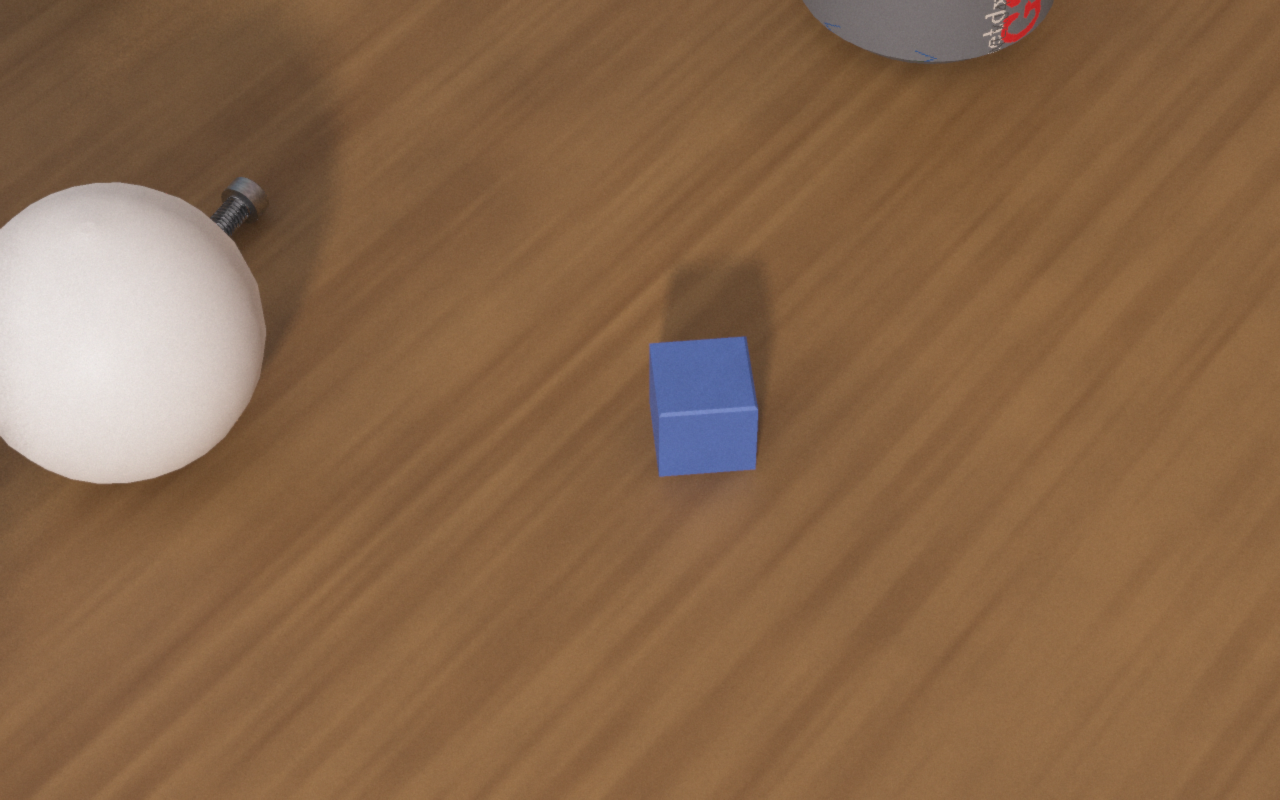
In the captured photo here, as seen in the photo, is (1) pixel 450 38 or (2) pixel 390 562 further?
(1) pixel 450 38

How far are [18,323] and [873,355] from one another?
0.169 metres

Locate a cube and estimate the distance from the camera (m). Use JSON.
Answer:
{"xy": [703, 406], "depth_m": 0.466}

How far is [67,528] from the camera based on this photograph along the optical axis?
0.472 metres

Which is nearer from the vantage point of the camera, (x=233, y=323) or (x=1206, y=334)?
(x=233, y=323)

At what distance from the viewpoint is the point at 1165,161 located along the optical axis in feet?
1.757

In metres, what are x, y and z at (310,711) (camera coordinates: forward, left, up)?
(0.444, 0.059, -0.056)

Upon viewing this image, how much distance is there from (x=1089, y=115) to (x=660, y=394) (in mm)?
138

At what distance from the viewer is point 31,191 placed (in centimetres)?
53.2

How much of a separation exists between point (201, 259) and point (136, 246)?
0.041 feet

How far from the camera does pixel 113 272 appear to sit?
44.0cm

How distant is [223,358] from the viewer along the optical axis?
451 mm

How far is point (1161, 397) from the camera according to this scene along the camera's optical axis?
0.492 metres

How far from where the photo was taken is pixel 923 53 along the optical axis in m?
0.547

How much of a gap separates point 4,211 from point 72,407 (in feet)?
0.335

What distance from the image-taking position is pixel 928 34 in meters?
0.542

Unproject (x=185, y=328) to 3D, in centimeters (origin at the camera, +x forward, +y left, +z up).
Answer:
(44.4, 8.2, 1.3)
